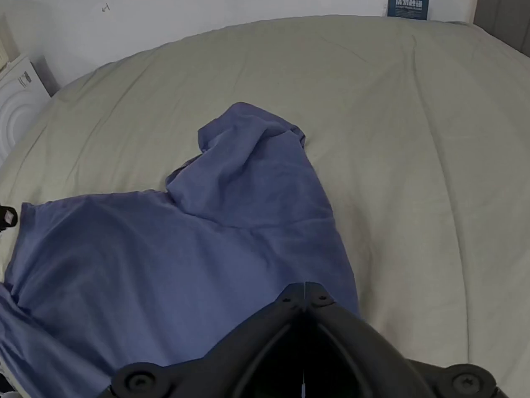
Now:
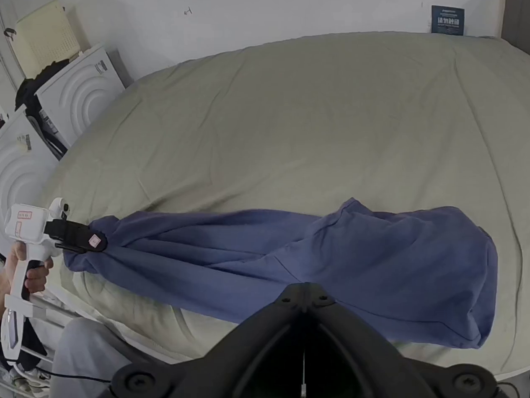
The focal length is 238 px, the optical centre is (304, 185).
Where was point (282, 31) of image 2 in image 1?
[206, 22]
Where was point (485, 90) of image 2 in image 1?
[457, 101]
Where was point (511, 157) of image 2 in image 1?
[493, 237]
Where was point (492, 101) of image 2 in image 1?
[468, 121]
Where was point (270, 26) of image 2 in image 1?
[192, 16]
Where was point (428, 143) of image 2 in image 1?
[345, 223]
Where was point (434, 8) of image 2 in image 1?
out of view
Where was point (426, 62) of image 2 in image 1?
[370, 56]
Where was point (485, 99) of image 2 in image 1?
[456, 117]
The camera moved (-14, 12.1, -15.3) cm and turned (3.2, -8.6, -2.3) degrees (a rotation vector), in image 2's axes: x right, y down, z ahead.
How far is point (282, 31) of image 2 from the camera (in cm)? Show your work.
Same point in image 1: (206, 22)
Lens distortion: too large to triangulate
Depth by eye ≈ 99.9 cm
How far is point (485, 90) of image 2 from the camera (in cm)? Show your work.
Same point in image 1: (457, 101)
Lens distortion: too large to triangulate
Depth by eye ≈ 43.7 cm
